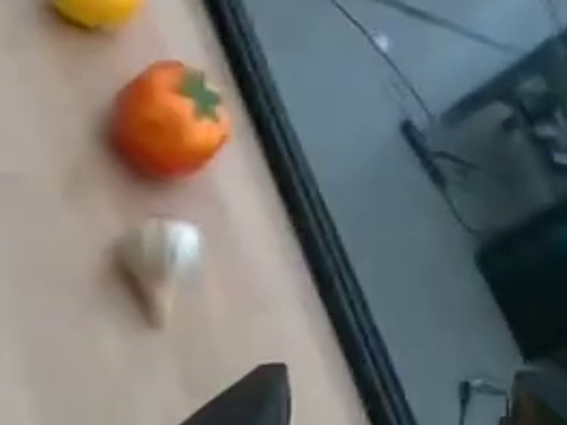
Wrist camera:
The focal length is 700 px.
What's the z-distance of the surface at (18,369) from the camera, in cm? Answer in JSON. -> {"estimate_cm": 38}
How far away from the viewer does the surface at (505,218) sit, in cm? Answer in JSON. -> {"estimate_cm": 287}
Along the viewing direction, how far away is the surface at (483,389), in cm? Answer in JSON. -> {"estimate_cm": 222}
i need the depth for the surface at (410,322)
Give it in cm. Answer in JSON. -> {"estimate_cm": 213}
